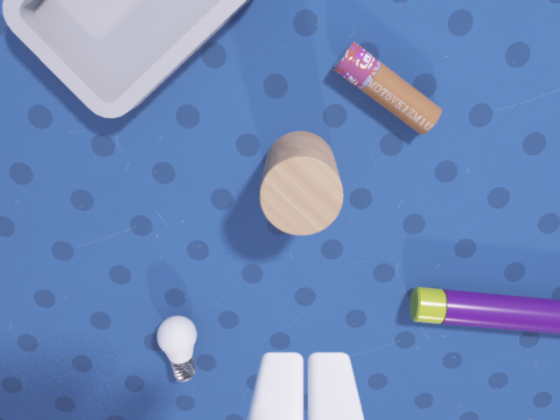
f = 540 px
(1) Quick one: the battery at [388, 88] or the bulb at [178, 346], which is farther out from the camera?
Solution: The bulb
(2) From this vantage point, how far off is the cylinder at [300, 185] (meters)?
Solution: About 0.212 m
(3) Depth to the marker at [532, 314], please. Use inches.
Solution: About 10.4 in
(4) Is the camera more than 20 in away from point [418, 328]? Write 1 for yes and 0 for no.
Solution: 0
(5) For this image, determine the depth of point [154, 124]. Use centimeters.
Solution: About 25.2 cm
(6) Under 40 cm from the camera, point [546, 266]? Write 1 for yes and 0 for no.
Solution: 1
